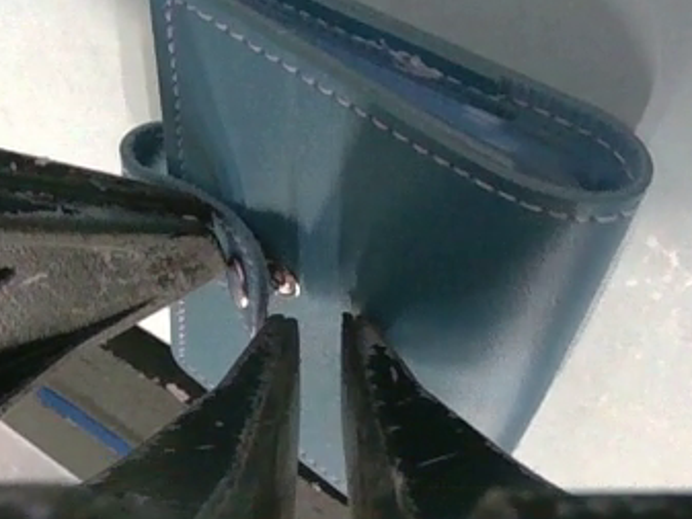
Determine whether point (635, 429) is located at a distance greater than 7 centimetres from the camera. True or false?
true

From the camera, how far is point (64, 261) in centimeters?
12.9 centimetres

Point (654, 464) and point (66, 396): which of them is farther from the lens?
point (66, 396)

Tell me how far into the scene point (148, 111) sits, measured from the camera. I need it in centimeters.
16.8 centimetres

